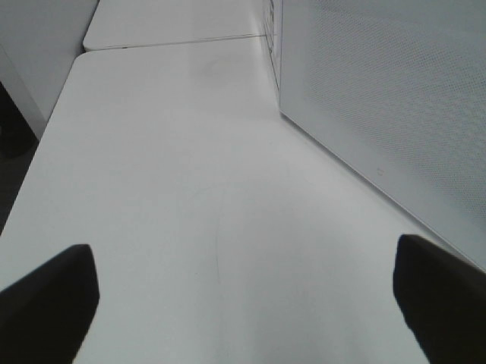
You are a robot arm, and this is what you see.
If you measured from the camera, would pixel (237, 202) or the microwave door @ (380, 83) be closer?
The microwave door @ (380, 83) is in front.
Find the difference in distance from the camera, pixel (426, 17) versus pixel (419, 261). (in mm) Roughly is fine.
Pixel (426, 17) is 186 mm farther back.
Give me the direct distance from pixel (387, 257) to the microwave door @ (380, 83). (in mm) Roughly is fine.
Best guess: 175 mm.
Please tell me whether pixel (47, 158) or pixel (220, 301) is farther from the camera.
Pixel (47, 158) is more distant.
